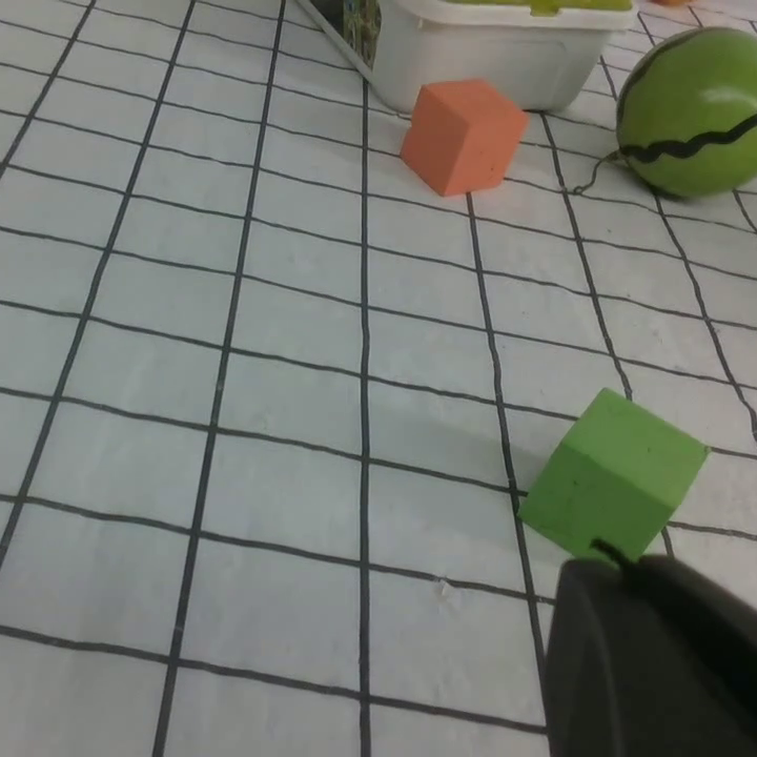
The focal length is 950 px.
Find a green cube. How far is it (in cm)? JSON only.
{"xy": [612, 478], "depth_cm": 26.1}
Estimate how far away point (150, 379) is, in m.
0.30
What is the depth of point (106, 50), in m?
0.46
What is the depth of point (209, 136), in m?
0.42
